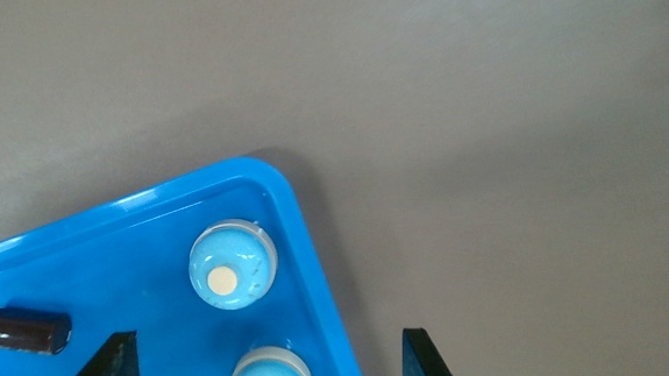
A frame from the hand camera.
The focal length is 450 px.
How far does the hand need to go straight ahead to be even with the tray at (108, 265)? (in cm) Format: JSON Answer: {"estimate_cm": 18.5}
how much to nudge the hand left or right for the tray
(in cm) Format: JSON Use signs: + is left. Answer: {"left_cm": 13.6}
